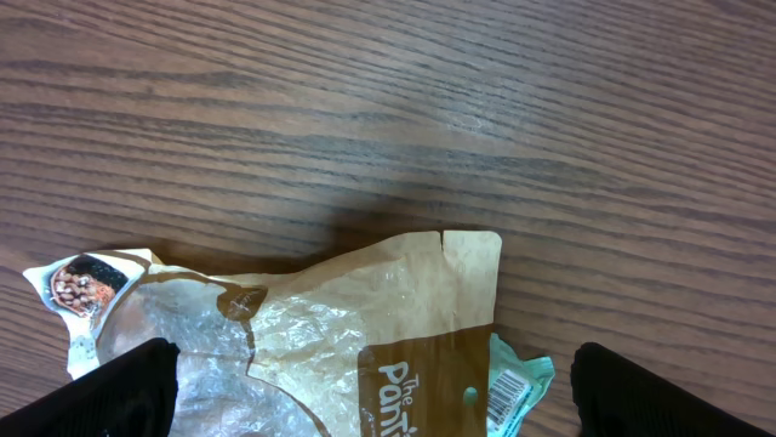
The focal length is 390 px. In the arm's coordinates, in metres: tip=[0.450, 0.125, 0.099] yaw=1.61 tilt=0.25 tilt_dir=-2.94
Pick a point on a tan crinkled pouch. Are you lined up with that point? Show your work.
Tan crinkled pouch: pixel (357, 334)
Where the gripper would land: (391, 275)
Gap right in the picture ≈ -0.013 m
Gap up in the picture ≈ -0.023 m
Picture right, in the arm's axes = (cos(yaw), sin(yaw)) = (cos(1.61), sin(1.61)) = (-0.039, 0.999)
Picture up, in the arm's axes = (-sin(yaw), cos(yaw)) = (-0.999, -0.039)
Move = gap right × picture right + gap up × picture up = -0.013 × (-0.039, 0.999) + (-0.023) × (-0.999, -0.039) = (0.023, -0.012) m
New position = tip + move = (0.450, 0.125) + (0.023, -0.012) = (0.473, 0.113) m
Distance to move = √(0.023² + (-0.012)²) = 0.026 m
Lined up (within 0.02 m)? 0.026 ≥ 0.02, so no
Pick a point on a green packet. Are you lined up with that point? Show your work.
Green packet: pixel (518, 378)
Where the gripper would land: (391, 275)
Gap right in the picture ≈ 0.060 m
Gap up in the picture ≈ -0.057 m
Picture right, in the arm's axes = (cos(yaw), sin(yaw)) = (cos(1.61), sin(1.61)) = (-0.039, 0.999)
Picture up, in the arm's axes = (-sin(yaw), cos(yaw)) = (-0.999, -0.039)
Move = gap right × picture right + gap up × picture up = 0.060 × (-0.039, 0.999) + (-0.057) × (-0.999, -0.039) = (0.055, 0.062) m
New position = tip + move = (0.450, 0.125) + (0.055, 0.062) = (0.505, 0.187) m
Distance to move = √(0.055² + 0.062²) = 0.083 m
Lined up (within 0.02 m)? 0.083 ≥ 0.02, so no
